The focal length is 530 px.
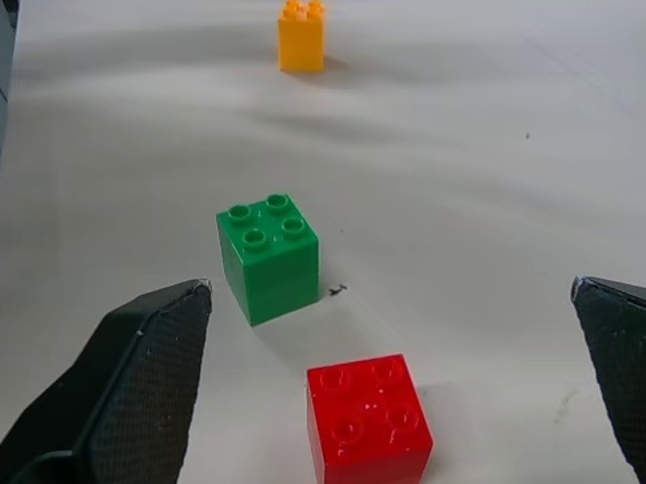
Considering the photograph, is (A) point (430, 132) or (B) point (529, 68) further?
(B) point (529, 68)

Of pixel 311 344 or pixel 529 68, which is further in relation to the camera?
pixel 529 68

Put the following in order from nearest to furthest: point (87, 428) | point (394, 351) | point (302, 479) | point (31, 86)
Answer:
1. point (87, 428)
2. point (302, 479)
3. point (394, 351)
4. point (31, 86)

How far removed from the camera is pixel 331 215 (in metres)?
0.251

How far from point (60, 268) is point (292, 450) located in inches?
4.98

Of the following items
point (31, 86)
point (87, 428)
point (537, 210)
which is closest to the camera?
point (87, 428)

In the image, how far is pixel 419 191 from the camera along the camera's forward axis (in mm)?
264

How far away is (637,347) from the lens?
0.079 m

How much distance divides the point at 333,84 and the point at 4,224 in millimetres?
203

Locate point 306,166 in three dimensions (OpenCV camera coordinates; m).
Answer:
(-0.008, -0.040, 0.277)

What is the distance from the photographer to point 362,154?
0.287 meters

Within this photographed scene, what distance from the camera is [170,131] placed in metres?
0.298

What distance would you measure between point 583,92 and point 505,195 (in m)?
0.141

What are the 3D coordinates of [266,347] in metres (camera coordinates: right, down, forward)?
(-0.021, 0.039, 0.200)

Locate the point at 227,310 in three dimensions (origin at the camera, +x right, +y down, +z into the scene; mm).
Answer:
(-38, 27, 213)

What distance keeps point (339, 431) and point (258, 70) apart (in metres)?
0.274

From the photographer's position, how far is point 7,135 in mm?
294

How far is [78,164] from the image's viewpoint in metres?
0.275

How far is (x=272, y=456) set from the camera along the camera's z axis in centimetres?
16.9

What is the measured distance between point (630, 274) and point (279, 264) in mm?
155

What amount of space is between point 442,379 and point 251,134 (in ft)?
0.576

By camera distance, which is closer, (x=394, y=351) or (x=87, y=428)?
(x=87, y=428)

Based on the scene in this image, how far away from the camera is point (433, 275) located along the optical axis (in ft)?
0.740
